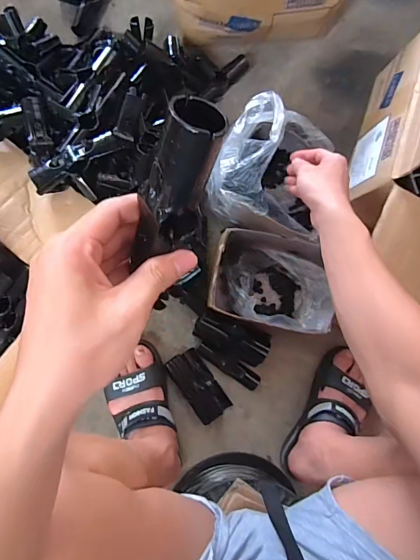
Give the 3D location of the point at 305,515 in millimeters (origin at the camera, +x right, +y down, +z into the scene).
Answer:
(123, 310, 517)

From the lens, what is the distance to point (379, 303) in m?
0.422

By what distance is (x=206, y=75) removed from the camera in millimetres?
731

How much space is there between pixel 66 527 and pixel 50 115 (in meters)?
0.526

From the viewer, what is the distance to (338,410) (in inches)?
26.24

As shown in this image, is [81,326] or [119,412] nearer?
[81,326]

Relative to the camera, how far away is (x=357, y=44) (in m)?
0.822

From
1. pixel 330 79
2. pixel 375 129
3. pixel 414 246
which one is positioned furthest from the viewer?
pixel 330 79

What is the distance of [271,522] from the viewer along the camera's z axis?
1.653 feet

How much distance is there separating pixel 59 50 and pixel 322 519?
0.835 m

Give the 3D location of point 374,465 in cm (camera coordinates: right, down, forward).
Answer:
(23.0, 26.3, 56.4)

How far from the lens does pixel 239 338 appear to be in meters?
0.692

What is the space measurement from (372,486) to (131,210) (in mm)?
495

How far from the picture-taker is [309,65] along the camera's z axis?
0.781m

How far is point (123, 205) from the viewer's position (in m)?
0.237

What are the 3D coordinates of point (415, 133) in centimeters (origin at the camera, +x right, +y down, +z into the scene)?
(27.1, -19.3, 53.6)

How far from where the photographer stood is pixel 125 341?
0.712ft

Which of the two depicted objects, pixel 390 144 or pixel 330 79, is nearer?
pixel 390 144

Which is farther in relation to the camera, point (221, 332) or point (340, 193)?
point (221, 332)

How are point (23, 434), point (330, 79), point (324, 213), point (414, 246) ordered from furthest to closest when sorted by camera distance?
1. point (330, 79)
2. point (414, 246)
3. point (324, 213)
4. point (23, 434)

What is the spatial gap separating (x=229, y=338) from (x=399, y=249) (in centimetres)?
30.4

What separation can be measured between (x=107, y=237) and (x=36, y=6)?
0.738 meters

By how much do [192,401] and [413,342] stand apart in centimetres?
41.5
